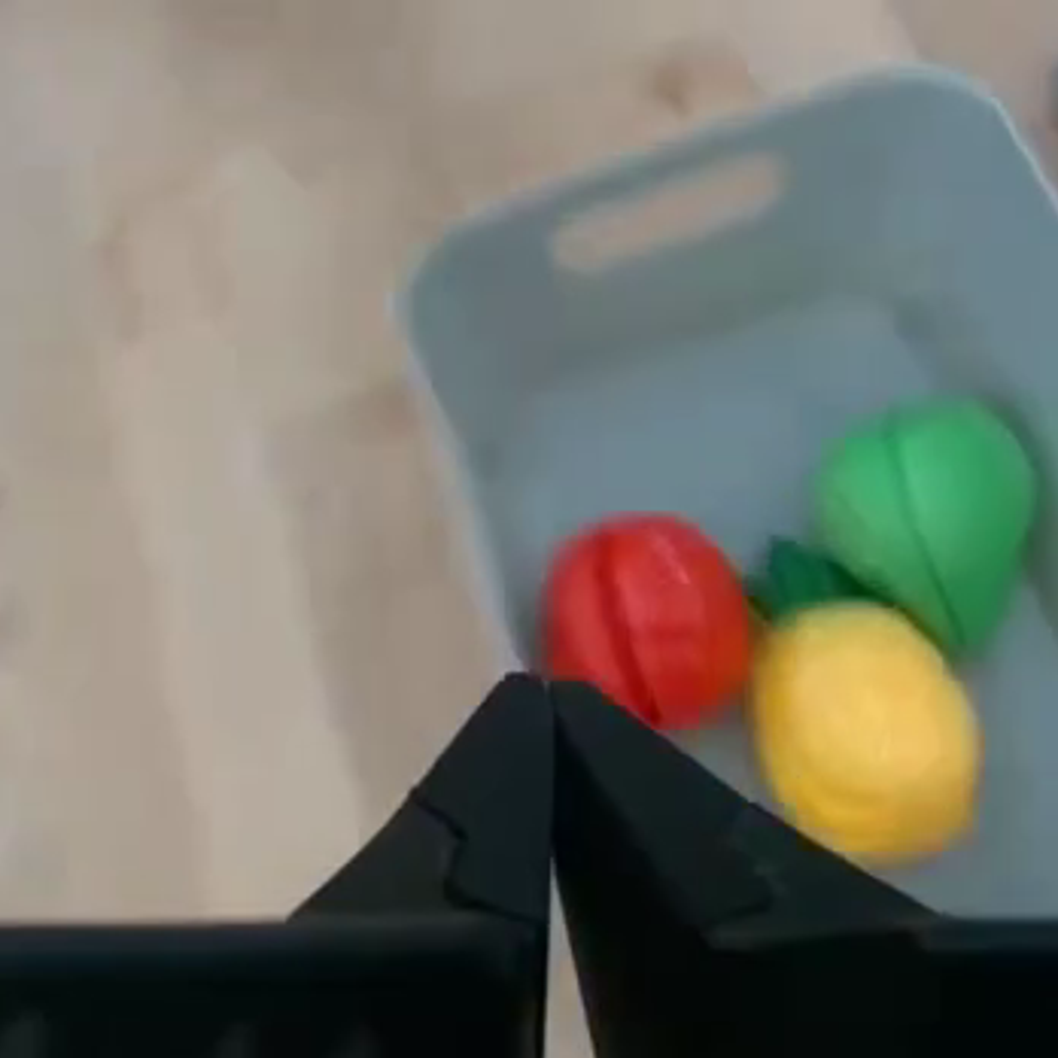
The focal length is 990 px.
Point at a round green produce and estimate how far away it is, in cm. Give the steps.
Location: (925, 481)
Opposite edges: (852, 435), (1021, 573)
Apparent span = sqrt((1021 - 852)**2 + (573 - 435)**2) = 218 px
Real span ~ 5.1 cm
Distance = focal length * real span / apparent span = 990 * 5.1 / 218 = 23.2 cm
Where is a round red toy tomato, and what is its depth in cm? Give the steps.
Location: (649, 627)
Opposite edges: (555, 566), (745, 661)
Apparent span = sqrt((745 - 555)**2 + (661 - 566)**2) = 212 px
Real span ~ 5.0 cm
Distance = focal length * real span / apparent span = 990 * 5.0 / 212 = 23.3 cm
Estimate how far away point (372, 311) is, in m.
0.318
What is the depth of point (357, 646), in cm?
28.5
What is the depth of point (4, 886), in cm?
28.8
